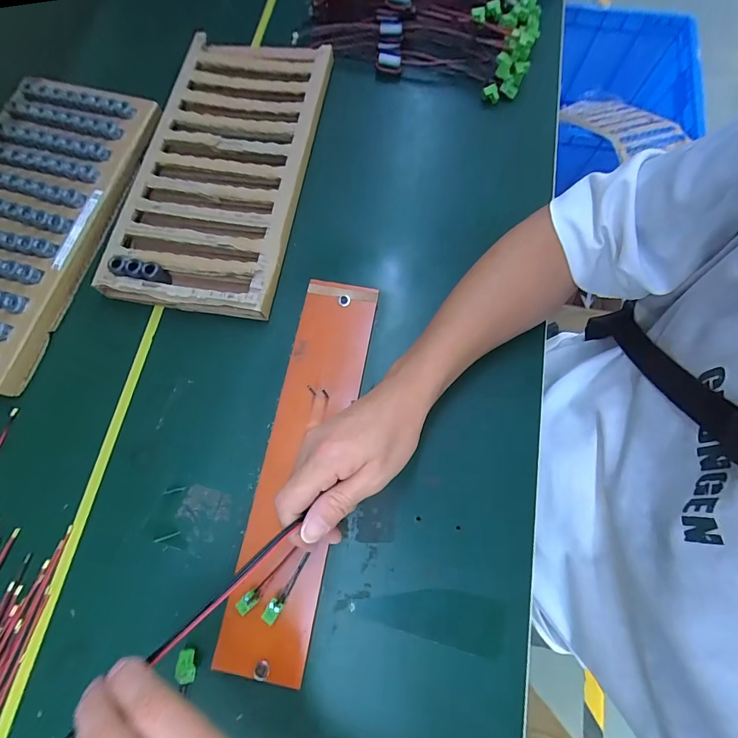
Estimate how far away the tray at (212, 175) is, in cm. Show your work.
Edge pixels: (245, 46), (178, 309)
True size ≈ 30.5 cm
Apparent size = √((245 − 178)² + (309 − 46)²) = 271 px
Focal length ≈ 390 px
Distance from the camera = focal length × true size / apparent size = 390 × 30.5 / 271 = 43.9 cm
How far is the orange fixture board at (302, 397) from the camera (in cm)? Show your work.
Edge pixels: (334, 281), (255, 679)
True size ≈ 36.5 cm
Apparent size = √((334 − 255)² + (679 − 281)²) = 406 px
Distance from the camera = focal length × true size / apparent size = 390 × 36.5 / 406 = 35.1 cm
